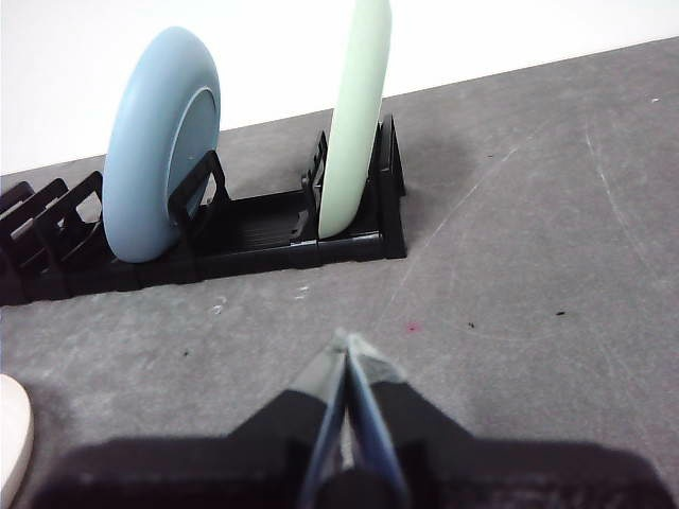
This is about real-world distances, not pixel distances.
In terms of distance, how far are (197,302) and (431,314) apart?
7.45 inches

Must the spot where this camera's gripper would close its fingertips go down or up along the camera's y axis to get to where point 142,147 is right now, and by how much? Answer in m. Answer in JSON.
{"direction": "up", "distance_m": 0.096}

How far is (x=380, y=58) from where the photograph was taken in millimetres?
306

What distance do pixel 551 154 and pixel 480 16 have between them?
318 millimetres

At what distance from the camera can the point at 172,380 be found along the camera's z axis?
12.47 inches

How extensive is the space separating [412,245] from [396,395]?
29.8 cm

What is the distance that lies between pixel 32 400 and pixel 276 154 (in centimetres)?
40.2

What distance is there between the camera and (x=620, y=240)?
335mm

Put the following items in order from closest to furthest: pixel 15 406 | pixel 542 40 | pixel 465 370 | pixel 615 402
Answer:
pixel 615 402 < pixel 465 370 < pixel 15 406 < pixel 542 40

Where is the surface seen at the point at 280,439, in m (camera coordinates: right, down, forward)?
(-0.008, 0.023, 0.058)

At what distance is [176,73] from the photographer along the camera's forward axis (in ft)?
1.105

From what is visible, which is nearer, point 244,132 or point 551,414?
point 551,414

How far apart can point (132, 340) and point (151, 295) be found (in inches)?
2.23

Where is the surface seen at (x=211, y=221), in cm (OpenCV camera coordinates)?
(-13.1, -3.1, 46.2)

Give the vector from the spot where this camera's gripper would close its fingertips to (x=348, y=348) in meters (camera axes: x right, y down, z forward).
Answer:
(0.000, -0.002, -0.014)

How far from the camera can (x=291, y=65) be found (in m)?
0.721

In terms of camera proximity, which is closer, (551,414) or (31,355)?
(551,414)

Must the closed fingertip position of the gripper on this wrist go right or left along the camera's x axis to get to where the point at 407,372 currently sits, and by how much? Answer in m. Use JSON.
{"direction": "right", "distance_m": 0.035}

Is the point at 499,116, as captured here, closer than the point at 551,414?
No

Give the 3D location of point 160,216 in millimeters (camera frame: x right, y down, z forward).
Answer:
(-145, -28, 371)

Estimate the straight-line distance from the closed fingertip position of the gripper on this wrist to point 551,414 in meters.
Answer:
0.153

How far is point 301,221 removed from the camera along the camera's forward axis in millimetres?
433

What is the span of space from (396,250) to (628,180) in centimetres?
20.2

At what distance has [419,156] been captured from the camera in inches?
20.92

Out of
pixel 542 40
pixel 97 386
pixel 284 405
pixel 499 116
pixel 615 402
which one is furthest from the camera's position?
pixel 542 40

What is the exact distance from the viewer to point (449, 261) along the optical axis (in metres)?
0.359

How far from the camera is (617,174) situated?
408 mm
